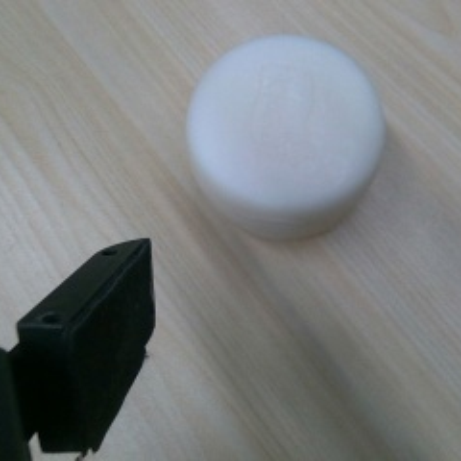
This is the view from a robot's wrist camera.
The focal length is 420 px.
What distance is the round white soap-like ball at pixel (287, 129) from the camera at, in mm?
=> 128 mm.
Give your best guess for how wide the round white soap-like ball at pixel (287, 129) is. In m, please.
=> 0.064 m.
